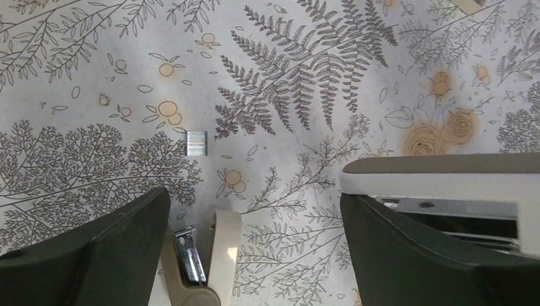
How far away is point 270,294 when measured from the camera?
0.226 meters

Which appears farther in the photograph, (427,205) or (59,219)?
(59,219)

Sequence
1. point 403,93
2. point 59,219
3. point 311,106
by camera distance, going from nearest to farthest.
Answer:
point 59,219, point 311,106, point 403,93

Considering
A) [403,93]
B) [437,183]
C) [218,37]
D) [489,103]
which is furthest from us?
[489,103]

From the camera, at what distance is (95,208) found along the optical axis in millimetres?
193

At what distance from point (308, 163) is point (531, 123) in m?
0.219

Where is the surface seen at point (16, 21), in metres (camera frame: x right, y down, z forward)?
(-0.142, -0.074, 0.179)

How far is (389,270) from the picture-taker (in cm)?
9.7

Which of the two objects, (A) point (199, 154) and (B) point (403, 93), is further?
(B) point (403, 93)

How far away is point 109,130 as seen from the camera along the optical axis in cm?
19.4

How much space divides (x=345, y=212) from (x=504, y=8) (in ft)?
0.885

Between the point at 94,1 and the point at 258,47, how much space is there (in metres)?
0.102

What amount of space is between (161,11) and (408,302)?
0.200 meters

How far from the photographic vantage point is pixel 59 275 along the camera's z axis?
0.065 metres

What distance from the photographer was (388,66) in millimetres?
253

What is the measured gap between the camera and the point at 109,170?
195mm

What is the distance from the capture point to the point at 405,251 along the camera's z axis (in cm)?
8.6

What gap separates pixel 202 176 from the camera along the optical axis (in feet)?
0.694

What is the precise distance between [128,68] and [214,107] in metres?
0.056

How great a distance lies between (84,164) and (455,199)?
189 mm

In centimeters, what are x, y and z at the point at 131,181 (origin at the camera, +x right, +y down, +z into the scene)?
(-8.4, 1.7, 19.9)

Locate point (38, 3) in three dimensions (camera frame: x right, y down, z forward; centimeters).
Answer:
(-13.1, -8.5, 18.2)

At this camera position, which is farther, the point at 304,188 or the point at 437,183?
the point at 304,188
